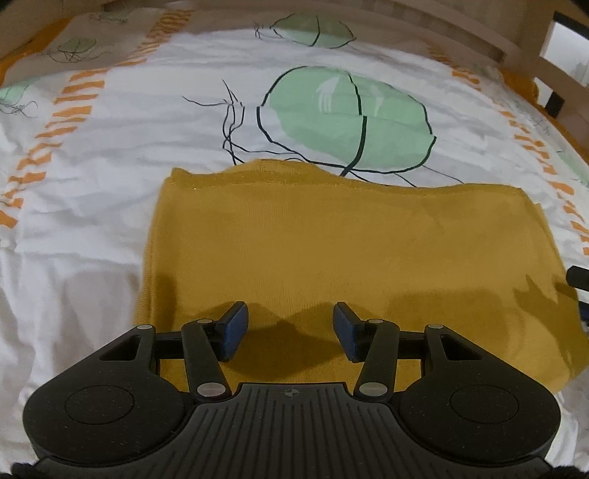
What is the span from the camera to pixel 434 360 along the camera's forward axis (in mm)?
70

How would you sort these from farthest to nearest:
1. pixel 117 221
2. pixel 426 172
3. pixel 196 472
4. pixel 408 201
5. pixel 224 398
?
pixel 426 172 > pixel 408 201 > pixel 117 221 > pixel 224 398 > pixel 196 472

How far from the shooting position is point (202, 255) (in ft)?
0.576

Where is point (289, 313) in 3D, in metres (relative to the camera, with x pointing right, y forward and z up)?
(-0.001, 0.159, -0.040)

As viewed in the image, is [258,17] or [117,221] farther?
[258,17]

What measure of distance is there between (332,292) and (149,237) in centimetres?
13.3

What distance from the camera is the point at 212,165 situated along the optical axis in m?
0.242

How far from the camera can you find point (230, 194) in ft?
0.685

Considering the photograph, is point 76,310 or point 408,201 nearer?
point 76,310

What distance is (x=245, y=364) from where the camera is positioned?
13.8cm

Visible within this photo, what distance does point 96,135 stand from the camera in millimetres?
252

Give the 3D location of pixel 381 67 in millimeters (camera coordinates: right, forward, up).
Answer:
(168, 415, 335)

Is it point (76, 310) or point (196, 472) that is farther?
point (76, 310)

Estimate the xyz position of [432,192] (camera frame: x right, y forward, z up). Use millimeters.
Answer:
(135, 235, 51)

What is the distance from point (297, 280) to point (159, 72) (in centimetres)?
37.1

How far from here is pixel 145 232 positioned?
18.6cm

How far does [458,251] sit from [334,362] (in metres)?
0.137

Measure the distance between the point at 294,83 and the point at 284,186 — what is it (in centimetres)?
20.6

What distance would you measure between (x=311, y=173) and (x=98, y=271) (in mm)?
189

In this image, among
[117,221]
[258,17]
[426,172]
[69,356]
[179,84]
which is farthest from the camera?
[258,17]

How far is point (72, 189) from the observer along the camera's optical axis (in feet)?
0.657

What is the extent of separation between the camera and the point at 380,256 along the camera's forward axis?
186 millimetres

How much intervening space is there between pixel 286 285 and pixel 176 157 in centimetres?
17.2
